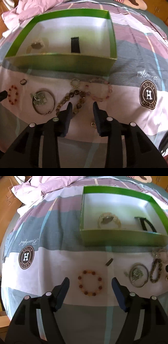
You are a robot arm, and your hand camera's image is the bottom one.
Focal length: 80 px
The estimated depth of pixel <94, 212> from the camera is 0.232 m.
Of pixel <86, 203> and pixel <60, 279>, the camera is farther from pixel <86, 203>.
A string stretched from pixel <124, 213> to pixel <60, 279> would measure 0.292 m.
